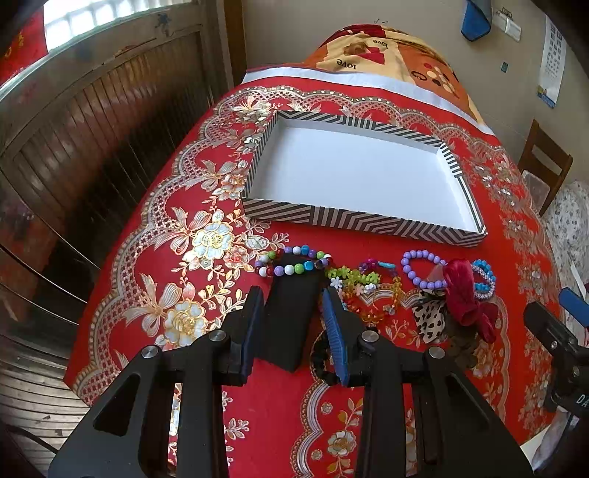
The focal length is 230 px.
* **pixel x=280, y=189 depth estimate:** 29.9 centimetres
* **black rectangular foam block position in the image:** x=285, y=313
